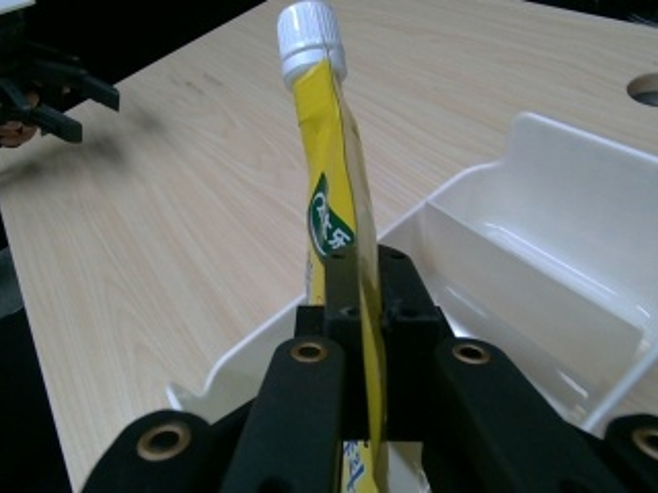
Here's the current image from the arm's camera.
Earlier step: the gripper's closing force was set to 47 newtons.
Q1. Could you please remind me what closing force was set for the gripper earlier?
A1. 47 newtons

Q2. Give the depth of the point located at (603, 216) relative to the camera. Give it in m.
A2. 0.238

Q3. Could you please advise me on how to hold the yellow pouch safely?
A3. Grip it gently but firmly and avoid squeezing it hard, so that its contents aren't forced out.

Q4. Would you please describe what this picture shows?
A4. A black gripper holds a yellow pouch with a white cap above a wood-grain table, next to a white divided tray.

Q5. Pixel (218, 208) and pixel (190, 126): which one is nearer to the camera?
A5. pixel (218, 208)

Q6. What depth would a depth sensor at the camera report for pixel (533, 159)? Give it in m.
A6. 0.256

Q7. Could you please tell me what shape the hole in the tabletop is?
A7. Round

